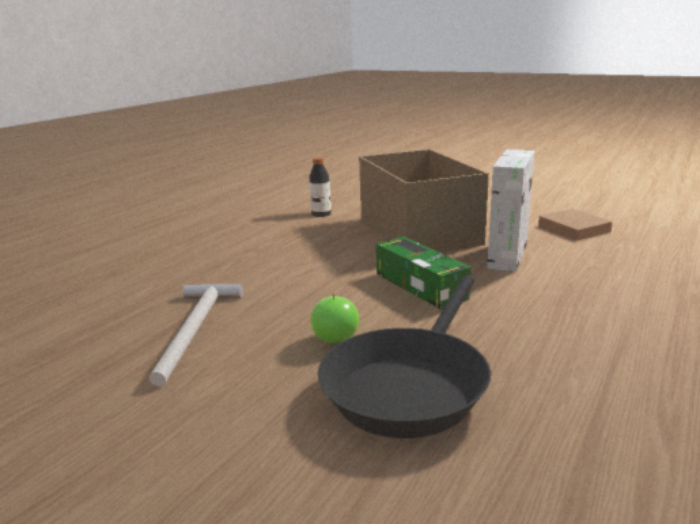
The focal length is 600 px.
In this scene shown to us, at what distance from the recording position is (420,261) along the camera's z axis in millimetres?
1136

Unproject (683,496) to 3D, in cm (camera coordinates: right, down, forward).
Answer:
(37.0, 25.9, 64.3)

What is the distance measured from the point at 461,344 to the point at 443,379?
6.1 centimetres

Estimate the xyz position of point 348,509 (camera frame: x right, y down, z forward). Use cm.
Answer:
(0.0, 27.2, 65.2)

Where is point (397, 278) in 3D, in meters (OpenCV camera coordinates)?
(0.097, 0.034, 1.194)

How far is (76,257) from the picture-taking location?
1427mm

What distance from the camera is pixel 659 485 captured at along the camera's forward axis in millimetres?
660

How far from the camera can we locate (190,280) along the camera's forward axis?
50.05 inches

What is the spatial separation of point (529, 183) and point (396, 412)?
68.4 centimetres

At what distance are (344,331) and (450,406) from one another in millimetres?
227

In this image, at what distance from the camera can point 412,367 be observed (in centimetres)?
90.9

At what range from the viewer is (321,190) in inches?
63.64

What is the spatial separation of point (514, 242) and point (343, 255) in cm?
38.1

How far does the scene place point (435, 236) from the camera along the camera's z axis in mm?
1344

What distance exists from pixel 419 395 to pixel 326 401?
0.130 metres

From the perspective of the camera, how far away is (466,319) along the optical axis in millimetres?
1054

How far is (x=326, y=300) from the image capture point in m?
0.981

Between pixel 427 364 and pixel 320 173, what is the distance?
81.7 centimetres
